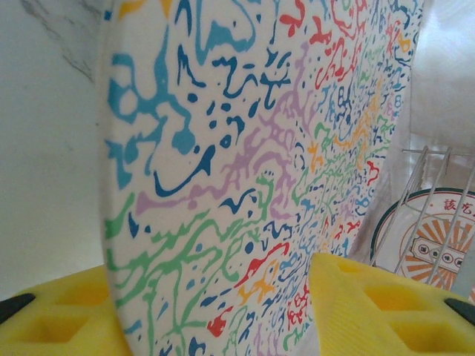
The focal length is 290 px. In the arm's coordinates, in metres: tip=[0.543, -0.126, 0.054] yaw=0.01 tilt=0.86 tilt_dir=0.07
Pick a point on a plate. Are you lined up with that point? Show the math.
Plate: at (237, 148)
Spot straight below the gripper: (232, 262)
Offset right in the image ≈ 0.004 m
Offset up in the image ≈ 0.039 m
Image right, in the arm's axes = (cos(yaw), sin(yaw)) = (cos(0.01), sin(0.01)) = (1.000, 0.010)
Image up, in the arm's axes = (-sin(yaw), cos(yaw)) = (-0.010, 1.000)
Move = offset right * image right + offset up * image up = 0.004 * (1.000, 0.010) + 0.039 * (-0.010, 1.000) = (0.004, 0.039) m
New position = tip + move = (0.543, -0.126) + (0.004, 0.039) = (0.547, -0.087) m
Distance to move = sqrt(0.004^2 + 0.039^2) = 0.039 m
Lined up (within 0.02 m)? 0.039 >= 0.02, so no
